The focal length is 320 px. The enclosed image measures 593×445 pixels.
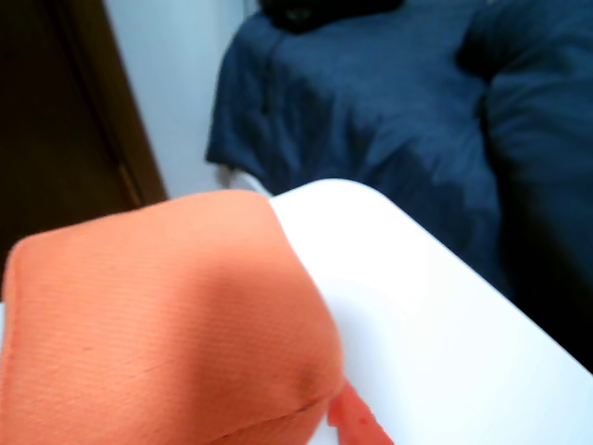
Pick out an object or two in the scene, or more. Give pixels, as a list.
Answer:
- orange bag (167, 324)

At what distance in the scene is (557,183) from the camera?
0.243 metres

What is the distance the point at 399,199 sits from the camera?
35.9 cm

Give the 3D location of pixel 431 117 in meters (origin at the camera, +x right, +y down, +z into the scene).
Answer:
(0.154, -0.124, 0.364)

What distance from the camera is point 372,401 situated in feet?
0.382

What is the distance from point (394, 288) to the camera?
0.144 metres

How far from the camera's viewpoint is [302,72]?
45.0 centimetres

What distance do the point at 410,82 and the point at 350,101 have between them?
8.7 cm

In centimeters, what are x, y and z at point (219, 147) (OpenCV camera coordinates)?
(-14.8, -15.5, 63.0)

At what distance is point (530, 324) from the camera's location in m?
0.139

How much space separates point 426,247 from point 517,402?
71 millimetres

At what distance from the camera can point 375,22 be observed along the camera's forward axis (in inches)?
20.76

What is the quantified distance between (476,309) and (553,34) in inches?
12.35

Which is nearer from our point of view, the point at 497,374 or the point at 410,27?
the point at 497,374

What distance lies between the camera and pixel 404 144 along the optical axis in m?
0.350

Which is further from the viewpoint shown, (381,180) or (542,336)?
(381,180)

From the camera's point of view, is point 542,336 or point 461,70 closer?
point 542,336

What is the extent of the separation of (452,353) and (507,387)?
0.073 ft
